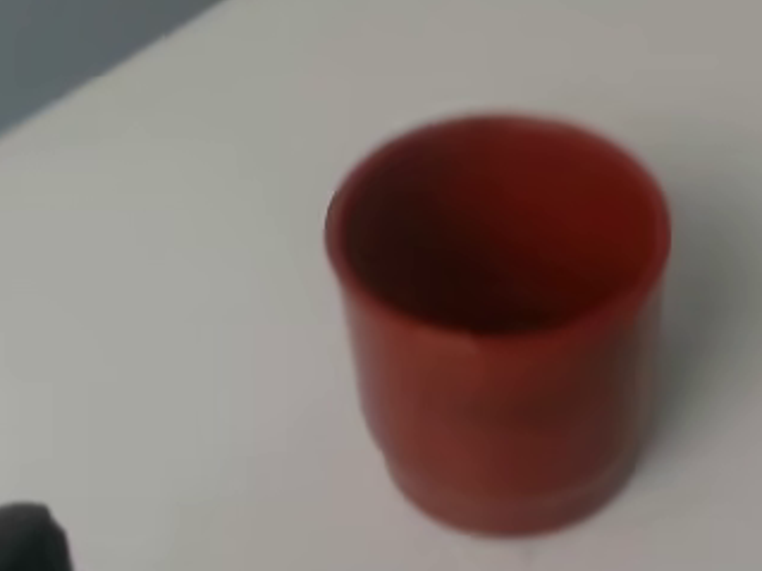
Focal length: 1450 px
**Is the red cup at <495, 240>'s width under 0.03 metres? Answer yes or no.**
No.

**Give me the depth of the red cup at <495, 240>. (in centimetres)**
39.6 centimetres.

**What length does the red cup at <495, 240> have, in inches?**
4.2 inches.

